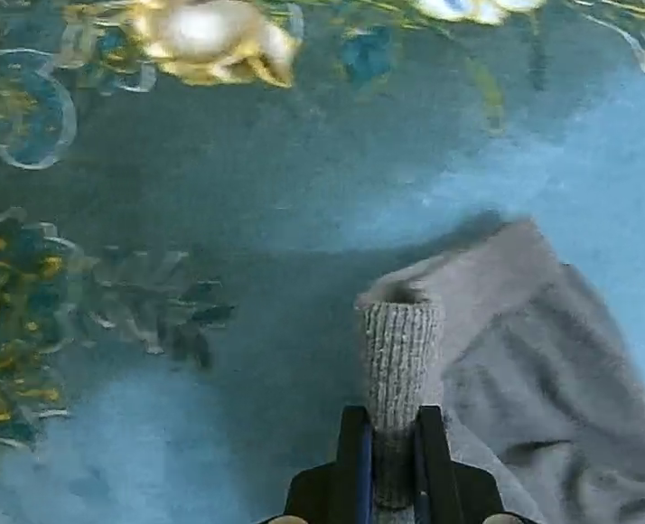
Prompt: How far off is the spot at pixel (339, 42) from whoever took this picture?
Response: 33.3 cm

Prompt: Need depth of the floral bedspread near (224, 163) from the camera.
Response: 31.6 cm

Prompt: Where along the depth axis is the spot at pixel (288, 69), counting from the camera?
Response: 32.8 cm

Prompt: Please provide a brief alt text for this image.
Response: Gripper holding a grey garment over a blue surface

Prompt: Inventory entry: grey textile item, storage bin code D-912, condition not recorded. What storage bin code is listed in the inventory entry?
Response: D-912

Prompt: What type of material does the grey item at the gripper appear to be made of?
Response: Soft knitted fabric

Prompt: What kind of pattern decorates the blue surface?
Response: A floral pattern

